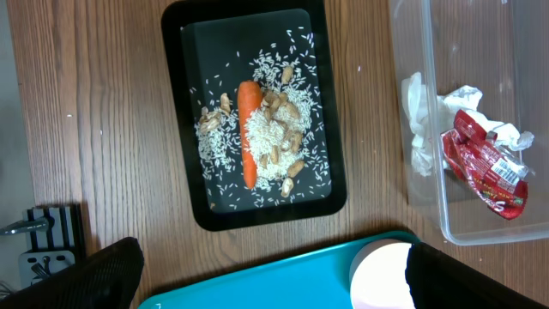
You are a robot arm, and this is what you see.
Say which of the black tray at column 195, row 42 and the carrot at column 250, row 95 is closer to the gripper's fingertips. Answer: The carrot.
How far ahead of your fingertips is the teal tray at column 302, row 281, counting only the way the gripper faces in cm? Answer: Approx. 19.5 cm.
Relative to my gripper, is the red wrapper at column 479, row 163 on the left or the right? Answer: Right.
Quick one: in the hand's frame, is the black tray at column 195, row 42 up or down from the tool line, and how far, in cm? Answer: 4.6 cm up.
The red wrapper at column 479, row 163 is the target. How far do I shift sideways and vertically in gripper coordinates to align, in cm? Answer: 22.3 cm right, 6.9 cm down.
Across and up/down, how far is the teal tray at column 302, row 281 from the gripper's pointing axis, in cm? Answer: 3.7 cm right, 25.1 cm down.
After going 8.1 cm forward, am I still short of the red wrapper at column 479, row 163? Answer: Yes.
